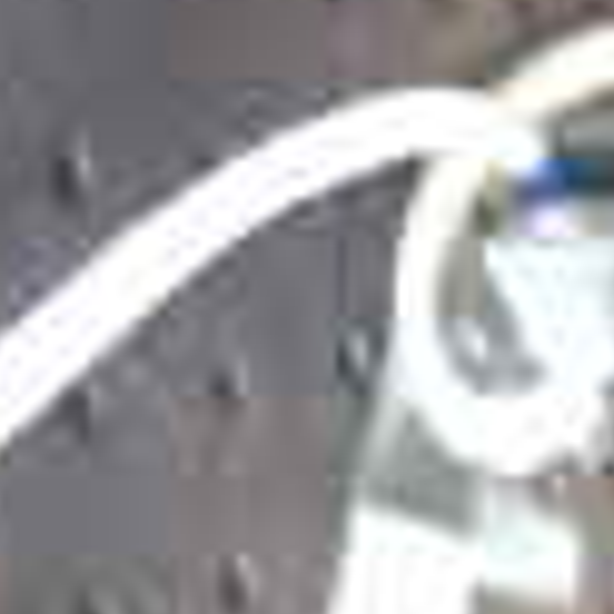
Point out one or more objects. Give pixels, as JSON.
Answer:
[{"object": "clip", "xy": [440, 569]}]

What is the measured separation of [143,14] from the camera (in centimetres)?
14.8

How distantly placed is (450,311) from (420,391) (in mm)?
15

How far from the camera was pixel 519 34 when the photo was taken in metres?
0.197

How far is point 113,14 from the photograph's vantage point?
14.5cm

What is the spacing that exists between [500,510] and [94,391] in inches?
2.42

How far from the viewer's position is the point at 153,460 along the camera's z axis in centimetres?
15.0

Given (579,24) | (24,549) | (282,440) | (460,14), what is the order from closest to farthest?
1. (24,549)
2. (282,440)
3. (460,14)
4. (579,24)

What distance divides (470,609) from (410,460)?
3.2 cm

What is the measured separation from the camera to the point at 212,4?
15.5 centimetres

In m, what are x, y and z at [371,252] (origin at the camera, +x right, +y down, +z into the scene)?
(0.011, -0.007, 0.174)

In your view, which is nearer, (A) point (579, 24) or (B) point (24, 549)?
(B) point (24, 549)

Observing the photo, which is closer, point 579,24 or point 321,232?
point 321,232

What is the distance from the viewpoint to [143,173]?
0.149m

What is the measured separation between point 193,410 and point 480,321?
0.057m

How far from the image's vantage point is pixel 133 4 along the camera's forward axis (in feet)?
0.483

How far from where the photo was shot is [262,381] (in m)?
0.161

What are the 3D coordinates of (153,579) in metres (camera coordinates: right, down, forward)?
(-0.022, 0.030, 0.150)
